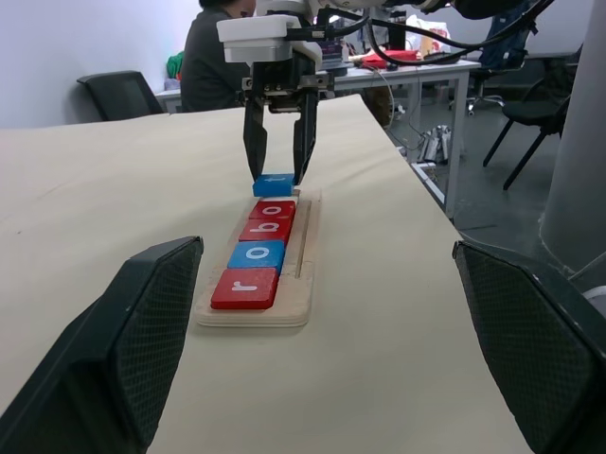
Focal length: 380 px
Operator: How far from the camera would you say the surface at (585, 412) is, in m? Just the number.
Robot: 0.058
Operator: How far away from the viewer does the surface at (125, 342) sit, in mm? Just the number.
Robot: 61
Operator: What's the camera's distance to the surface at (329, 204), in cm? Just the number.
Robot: 33.7
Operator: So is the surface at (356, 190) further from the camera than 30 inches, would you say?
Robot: No
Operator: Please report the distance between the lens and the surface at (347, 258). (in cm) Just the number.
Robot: 25.4
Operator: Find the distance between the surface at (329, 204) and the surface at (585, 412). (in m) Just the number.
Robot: 0.285
